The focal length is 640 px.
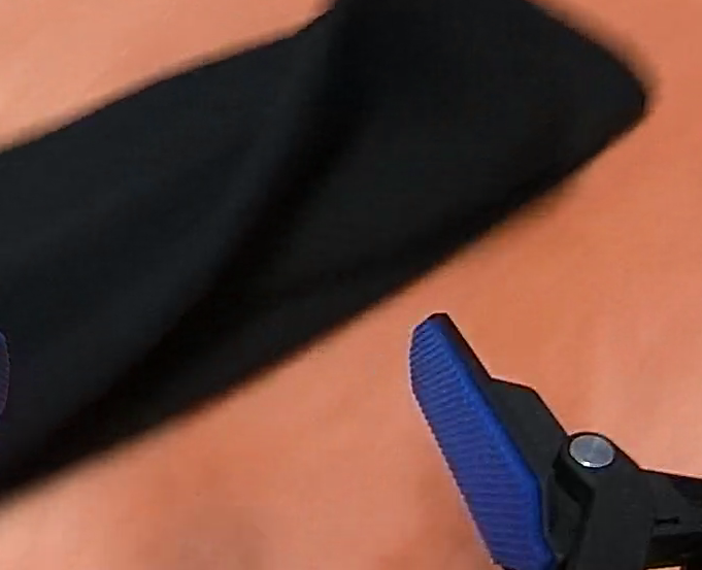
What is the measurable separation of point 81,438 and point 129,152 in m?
0.12

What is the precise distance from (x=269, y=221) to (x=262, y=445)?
0.259ft

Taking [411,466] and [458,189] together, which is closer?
[411,466]

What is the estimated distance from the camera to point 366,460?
196 mm

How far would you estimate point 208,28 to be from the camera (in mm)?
271

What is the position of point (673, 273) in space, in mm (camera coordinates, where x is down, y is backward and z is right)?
(2, -217, 122)

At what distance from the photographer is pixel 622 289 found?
21.5 cm

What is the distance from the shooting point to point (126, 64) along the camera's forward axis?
0.27 m

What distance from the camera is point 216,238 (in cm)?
22.3

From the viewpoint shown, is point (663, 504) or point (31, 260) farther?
point (31, 260)

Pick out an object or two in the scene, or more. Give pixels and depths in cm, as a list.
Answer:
- orange plush blanket [109,1]: 28.3 cm

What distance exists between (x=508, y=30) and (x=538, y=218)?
0.09 metres

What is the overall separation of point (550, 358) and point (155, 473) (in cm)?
13.4

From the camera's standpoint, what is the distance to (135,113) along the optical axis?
25.0 centimetres

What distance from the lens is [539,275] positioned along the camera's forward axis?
218 mm

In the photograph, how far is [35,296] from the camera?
0.715 ft

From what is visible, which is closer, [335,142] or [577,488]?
[577,488]

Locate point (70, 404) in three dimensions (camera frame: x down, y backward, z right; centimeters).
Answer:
(4.4, -20.1, -9.3)
